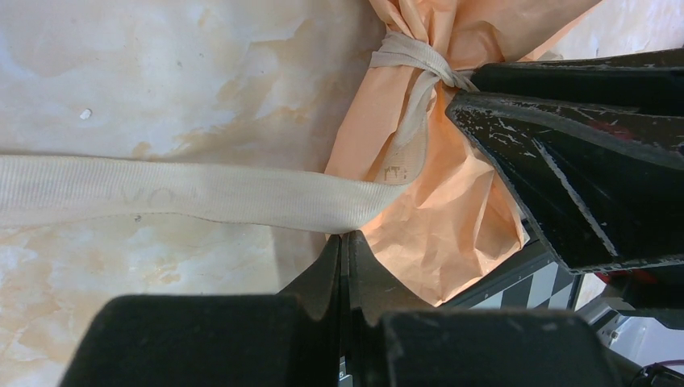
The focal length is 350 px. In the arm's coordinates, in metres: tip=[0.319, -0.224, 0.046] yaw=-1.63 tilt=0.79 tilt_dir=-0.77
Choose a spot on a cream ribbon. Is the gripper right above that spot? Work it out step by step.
Cream ribbon: at (58, 189)
Spot straight below the gripper: (314, 217)
Offset right in the image ≈ -0.095 m
Offset up in the image ≈ 0.029 m
Image right, in the arm's axes = (cos(yaw), sin(yaw)) = (cos(-1.63), sin(-1.63)) = (-0.059, -0.998)
Image up, in the arm's axes = (-sin(yaw), cos(yaw)) = (0.998, -0.059)
Move = offset right × image right + offset up × image up = -0.095 × (-0.059, -0.998) + 0.029 × (0.998, -0.059) = (0.035, 0.093) m
New position = tip + move = (0.319, -0.224) + (0.035, 0.093) = (0.354, -0.131) m
Length of the move = √(0.035² + 0.093²) = 0.099 m
Lined up (within 0.02 m)? 0.099 ≥ 0.02, so no
